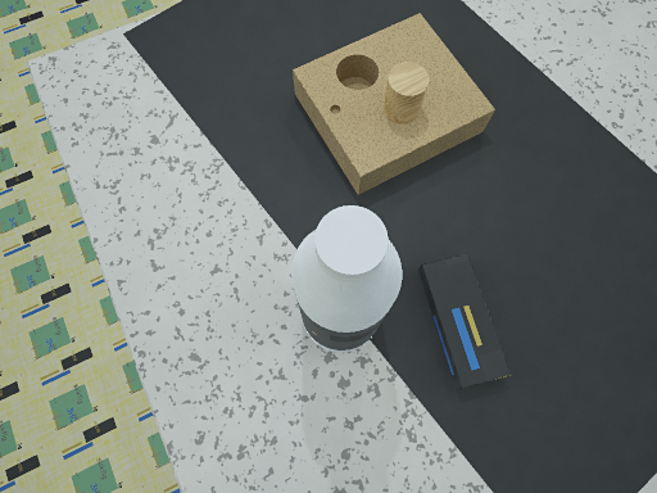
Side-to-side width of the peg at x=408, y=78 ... 1 inch
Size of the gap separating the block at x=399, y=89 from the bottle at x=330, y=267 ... 3 inches
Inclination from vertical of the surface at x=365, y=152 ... 90 deg
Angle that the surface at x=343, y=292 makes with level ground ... 65 deg
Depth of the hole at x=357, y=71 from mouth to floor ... 1 inch
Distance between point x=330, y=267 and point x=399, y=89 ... 8 inches
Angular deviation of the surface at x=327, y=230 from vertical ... 90 deg
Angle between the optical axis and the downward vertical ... 19 deg
